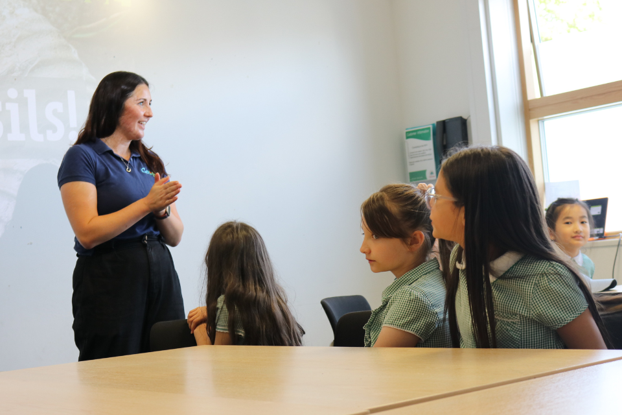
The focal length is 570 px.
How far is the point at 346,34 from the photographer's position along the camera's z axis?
441cm

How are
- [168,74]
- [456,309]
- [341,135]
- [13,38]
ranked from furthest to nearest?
[341,135] → [168,74] → [13,38] → [456,309]

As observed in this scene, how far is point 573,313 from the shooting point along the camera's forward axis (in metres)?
1.16

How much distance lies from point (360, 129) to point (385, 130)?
28cm

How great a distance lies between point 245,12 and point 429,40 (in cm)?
157

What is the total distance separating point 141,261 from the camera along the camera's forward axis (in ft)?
6.59

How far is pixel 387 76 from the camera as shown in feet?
15.4

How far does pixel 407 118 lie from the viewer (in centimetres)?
471

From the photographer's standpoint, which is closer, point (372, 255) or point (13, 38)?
point (372, 255)

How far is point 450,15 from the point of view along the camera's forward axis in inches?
172

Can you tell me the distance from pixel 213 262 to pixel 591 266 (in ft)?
7.69

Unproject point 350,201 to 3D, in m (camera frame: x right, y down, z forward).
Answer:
(0.30, -0.04, 4.29)

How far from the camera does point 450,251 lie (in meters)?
1.67

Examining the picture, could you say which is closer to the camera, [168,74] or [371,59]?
[168,74]

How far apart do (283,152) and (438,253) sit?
2.33 meters

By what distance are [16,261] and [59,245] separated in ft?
0.71

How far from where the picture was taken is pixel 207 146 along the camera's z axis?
3533 mm

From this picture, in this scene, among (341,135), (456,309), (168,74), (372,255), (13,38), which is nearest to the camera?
(456,309)

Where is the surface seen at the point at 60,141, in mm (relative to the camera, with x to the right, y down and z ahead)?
(-1285, -337, 2922)

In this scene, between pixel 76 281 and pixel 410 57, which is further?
pixel 410 57

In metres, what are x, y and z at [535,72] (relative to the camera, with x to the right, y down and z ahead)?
(1.69, -1.02, 4.29)

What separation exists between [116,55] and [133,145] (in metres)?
1.18

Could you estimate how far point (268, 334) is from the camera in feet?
6.06
